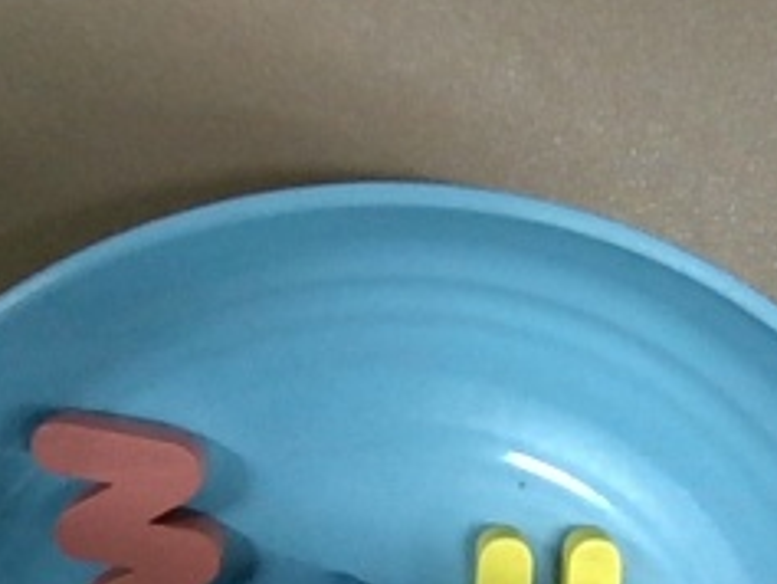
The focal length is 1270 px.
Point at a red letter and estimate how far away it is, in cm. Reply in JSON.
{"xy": [132, 526], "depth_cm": 19.2}
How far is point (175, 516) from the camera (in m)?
0.196
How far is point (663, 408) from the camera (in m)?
0.199
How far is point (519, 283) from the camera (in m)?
0.189
